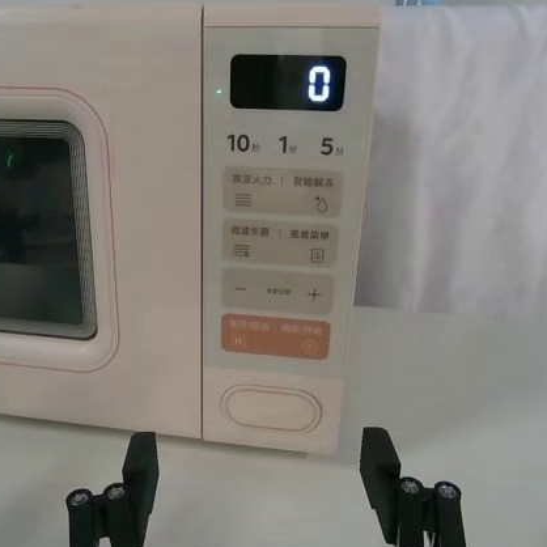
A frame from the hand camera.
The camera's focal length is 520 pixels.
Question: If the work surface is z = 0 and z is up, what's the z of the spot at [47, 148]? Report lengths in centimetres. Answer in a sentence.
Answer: It's 18.2 centimetres up.

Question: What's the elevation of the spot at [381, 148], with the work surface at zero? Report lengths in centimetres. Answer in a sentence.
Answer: Its height is 15.3 centimetres.

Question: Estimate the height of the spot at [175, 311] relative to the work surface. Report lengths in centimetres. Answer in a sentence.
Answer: It's 9.8 centimetres up.

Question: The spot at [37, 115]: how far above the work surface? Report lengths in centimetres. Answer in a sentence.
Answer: It's 19.9 centimetres up.

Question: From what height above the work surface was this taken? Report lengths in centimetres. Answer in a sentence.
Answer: It's 21.9 centimetres up.

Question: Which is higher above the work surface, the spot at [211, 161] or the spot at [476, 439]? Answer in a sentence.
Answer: The spot at [211, 161] is higher.

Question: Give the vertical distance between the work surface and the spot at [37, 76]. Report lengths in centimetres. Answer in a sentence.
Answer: It's 21.7 centimetres up.

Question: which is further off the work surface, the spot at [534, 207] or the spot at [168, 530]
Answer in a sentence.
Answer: It's the spot at [534, 207].

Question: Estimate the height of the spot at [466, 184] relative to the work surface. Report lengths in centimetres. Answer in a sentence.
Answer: Its height is 11.9 centimetres.

